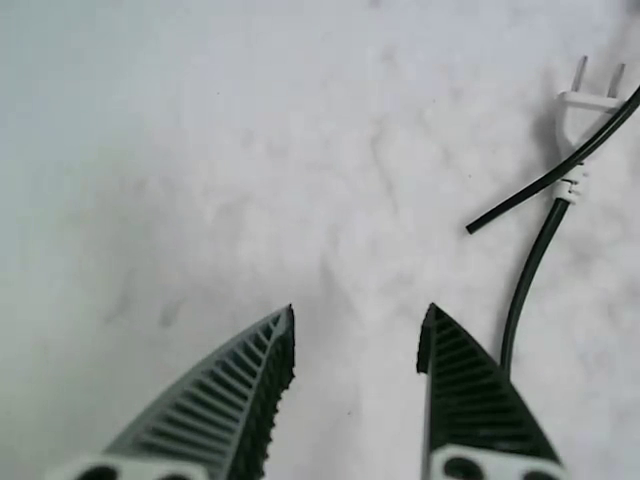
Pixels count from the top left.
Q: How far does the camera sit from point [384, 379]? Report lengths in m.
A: 0.152 meters
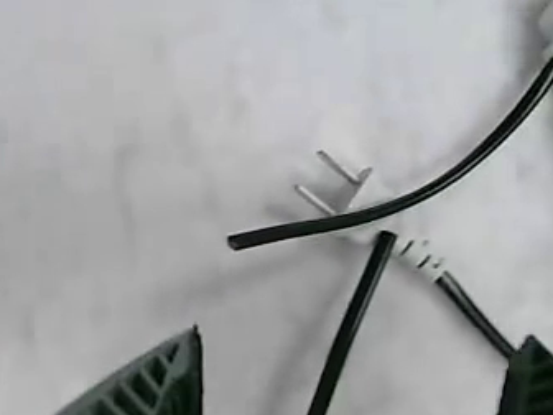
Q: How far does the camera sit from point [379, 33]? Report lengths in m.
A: 0.222 meters
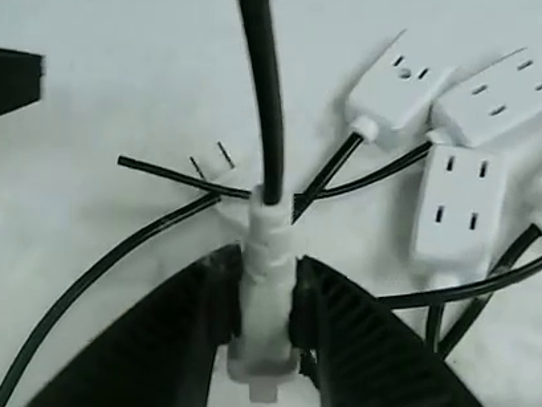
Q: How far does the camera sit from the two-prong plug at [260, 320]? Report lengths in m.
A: 0.128 meters
